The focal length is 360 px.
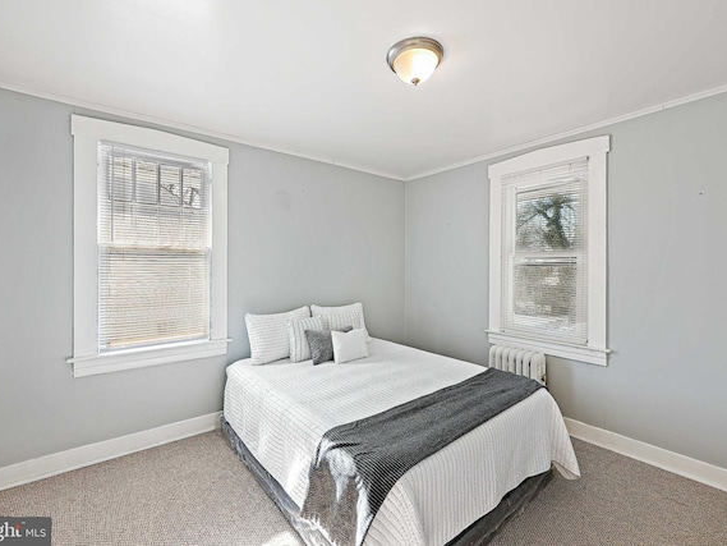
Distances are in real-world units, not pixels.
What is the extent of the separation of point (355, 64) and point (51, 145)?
6.81 ft

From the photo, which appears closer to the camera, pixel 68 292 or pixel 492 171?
pixel 68 292

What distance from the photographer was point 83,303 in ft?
8.16

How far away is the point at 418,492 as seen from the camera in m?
1.45

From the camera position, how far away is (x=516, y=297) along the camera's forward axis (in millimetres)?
3288

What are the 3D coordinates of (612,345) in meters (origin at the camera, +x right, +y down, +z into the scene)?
(1.91, 0.56, 2.68)

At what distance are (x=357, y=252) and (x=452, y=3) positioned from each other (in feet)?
8.75

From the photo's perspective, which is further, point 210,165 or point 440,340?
point 440,340

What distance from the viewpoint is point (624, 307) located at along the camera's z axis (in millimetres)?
2612

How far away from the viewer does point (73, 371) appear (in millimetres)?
2472

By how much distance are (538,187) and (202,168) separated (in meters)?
2.90

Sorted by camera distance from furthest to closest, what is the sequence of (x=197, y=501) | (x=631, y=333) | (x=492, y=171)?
(x=492, y=171) → (x=631, y=333) → (x=197, y=501)

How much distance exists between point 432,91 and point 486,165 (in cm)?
147

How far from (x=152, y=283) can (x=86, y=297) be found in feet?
1.35

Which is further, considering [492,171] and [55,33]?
[492,171]

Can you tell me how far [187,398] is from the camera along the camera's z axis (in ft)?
9.57

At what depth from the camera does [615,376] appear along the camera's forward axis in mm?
2671

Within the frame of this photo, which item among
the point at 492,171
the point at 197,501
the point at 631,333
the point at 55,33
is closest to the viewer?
the point at 55,33

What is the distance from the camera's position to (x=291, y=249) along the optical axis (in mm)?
3469

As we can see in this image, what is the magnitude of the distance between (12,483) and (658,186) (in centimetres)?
467

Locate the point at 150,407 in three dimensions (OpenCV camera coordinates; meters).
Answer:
(-1.62, 1.02, 2.75)

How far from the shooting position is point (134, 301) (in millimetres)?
2706

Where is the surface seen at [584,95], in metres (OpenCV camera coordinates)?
(1.45, -1.16, 2.30)
